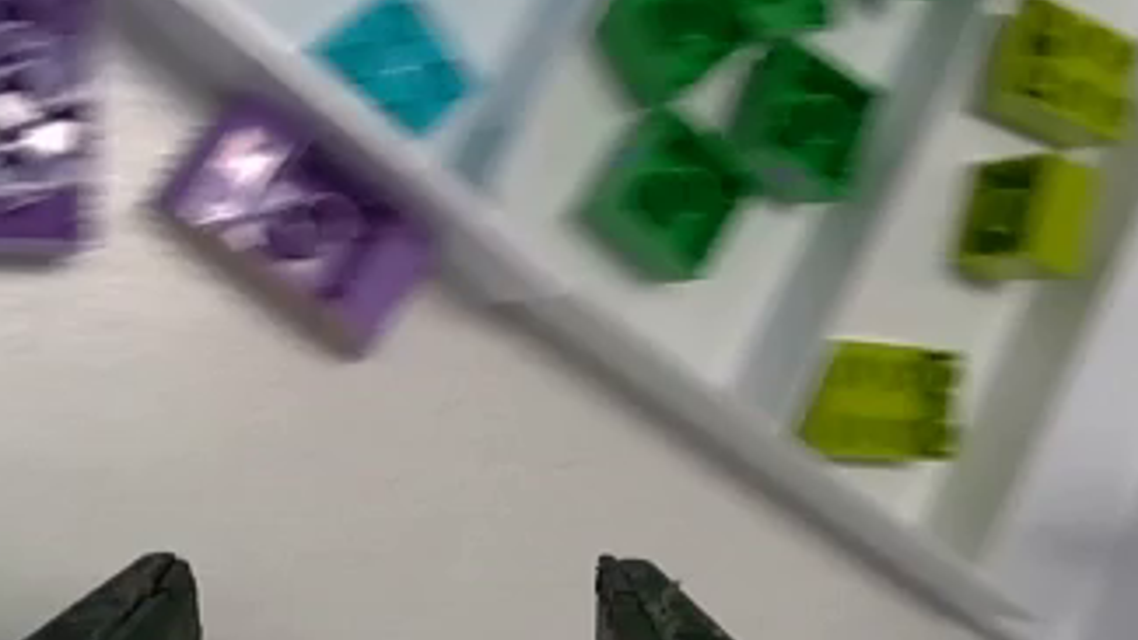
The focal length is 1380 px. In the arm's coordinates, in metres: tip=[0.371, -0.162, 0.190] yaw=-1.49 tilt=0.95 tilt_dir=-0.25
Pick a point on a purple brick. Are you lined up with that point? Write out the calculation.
Purple brick: at (295, 218)
Going straight down, the gripper lands at: (92, 501)
Offset right in the picture ~ 0.041 m
Offset up in the picture ~ 0.064 m
Picture right, in the arm's axes = (cos(yaw), sin(yaw)) = (cos(-1.49), sin(-1.49)) = (0.081, -0.997)
Picture up, in the arm's axes = (-sin(yaw), cos(yaw)) = (0.997, 0.081)
Move = offset right * picture right + offset up * picture up = 0.041 * (0.081, -0.997) + 0.064 * (0.997, 0.081) = (0.067, -0.036) m
Target = tip + move = (0.371, -0.162) + (0.067, -0.036) = (0.438, -0.198) m
Distance to move = sqrt(0.067**2 + (-0.036)**2) = 0.076 m
Lined up (within 0.02 m)? 0.076 >= 0.02, so no
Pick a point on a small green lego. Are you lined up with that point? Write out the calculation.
Small green lego: at (667, 194)
Going straight down, the gripper lands at: (92, 501)
Offset right in the picture ~ 0.137 m
Offset up in the picture ~ 0.076 m
Picture right, in the arm's axes = (cos(yaw), sin(yaw)) = (cos(-1.49), sin(-1.49)) = (0.081, -0.997)
Picture up, in the arm's axes = (-sin(yaw), cos(yaw)) = (0.997, 0.081)
Move = offset right * picture right + offset up * picture up = 0.137 * (0.081, -0.997) + 0.076 * (0.997, 0.081) = (0.087, -0.130) m
Target = tip + move = (0.371, -0.162) + (0.087, -0.130) = (0.458, -0.292) m
Distance to move = sqrt(0.087**2 + (-0.130)**2) = 0.156 m
Lined up (within 0.02 m)? 0.156 >= 0.02, so no
